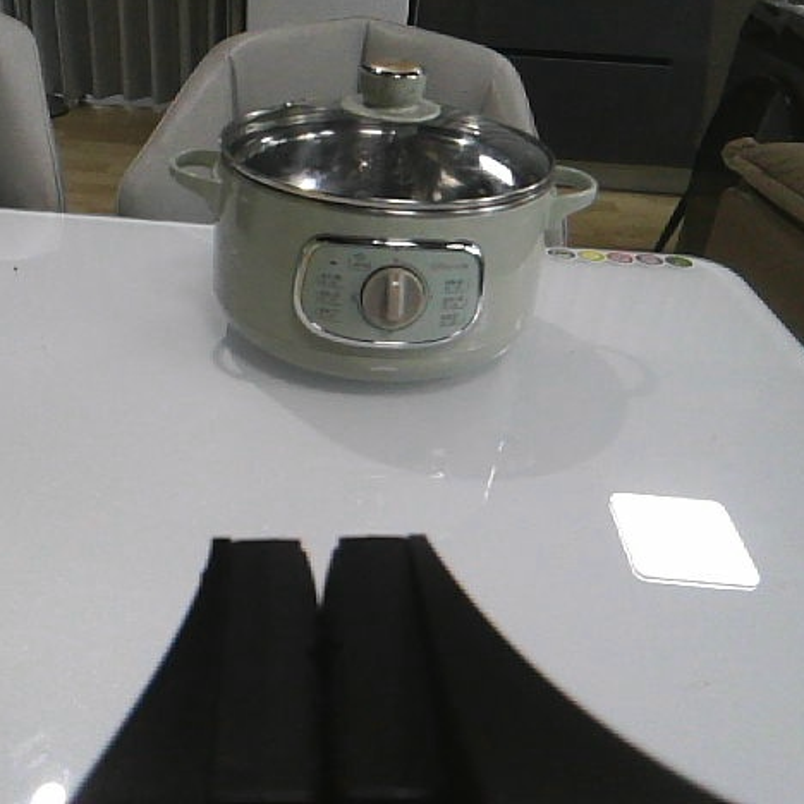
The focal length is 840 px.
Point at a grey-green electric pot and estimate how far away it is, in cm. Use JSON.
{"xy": [387, 215], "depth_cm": 50.5}
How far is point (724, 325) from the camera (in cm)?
70.5
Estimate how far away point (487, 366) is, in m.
0.62
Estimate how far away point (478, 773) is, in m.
0.07
